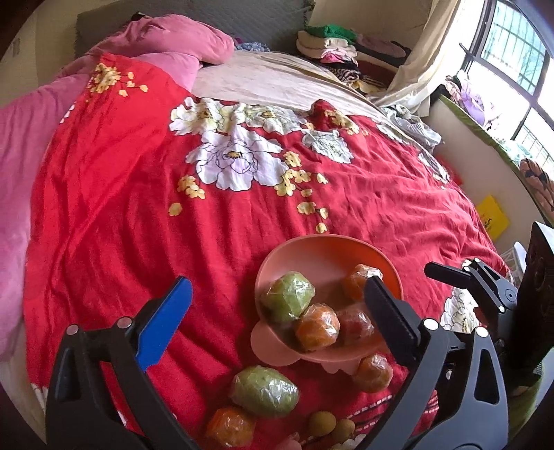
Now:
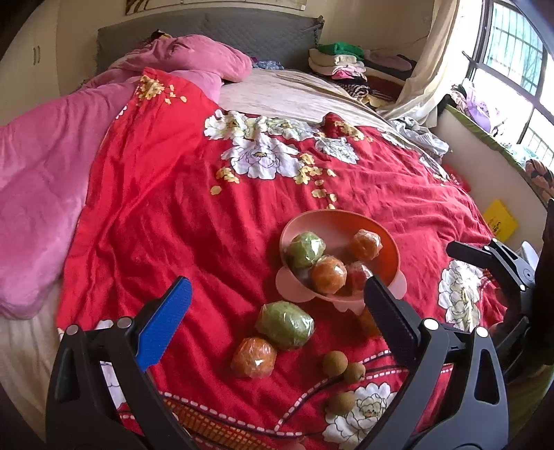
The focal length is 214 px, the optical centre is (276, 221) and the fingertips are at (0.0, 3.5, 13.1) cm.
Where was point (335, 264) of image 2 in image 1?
[326, 321]
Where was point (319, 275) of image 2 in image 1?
[306, 335]
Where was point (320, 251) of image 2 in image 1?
[306, 300]
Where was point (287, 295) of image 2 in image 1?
[266, 359]
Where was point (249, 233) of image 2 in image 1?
[215, 275]
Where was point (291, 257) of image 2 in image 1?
[270, 311]
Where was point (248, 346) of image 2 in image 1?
[222, 423]
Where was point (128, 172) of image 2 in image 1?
[73, 191]
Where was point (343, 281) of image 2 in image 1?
[335, 338]
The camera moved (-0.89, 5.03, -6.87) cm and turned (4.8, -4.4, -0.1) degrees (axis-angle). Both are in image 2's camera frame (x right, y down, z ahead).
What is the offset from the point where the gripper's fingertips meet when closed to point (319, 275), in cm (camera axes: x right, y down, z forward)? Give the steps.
Same point in image 1: (306, 335)
Lens distortion: too large to triangulate
Estimated depth ≈ 21.6 cm
Right of the camera ≈ 4.5 cm
Down from the camera ≈ 5.7 cm
Offset = (right, down, depth) - fingertips = (4.5, 5.7, 21.6) - (0.0, 3.5, 13.1) = (4.5, 2.2, 8.5) cm
Between the fingers? no
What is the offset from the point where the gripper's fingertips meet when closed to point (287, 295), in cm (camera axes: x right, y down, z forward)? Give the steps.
Same point in image 1: (266, 359)
Lens distortion: too large to triangulate
Estimated depth ≈ 21.1 cm
Right of the camera ≈ 1.1 cm
Down from the camera ≈ 7.6 cm
Offset = (right, down, depth) - fingertips = (1.1, 7.6, 21.1) - (0.0, 3.5, 13.1) = (1.1, 4.1, 8.0) cm
Between the fingers? no
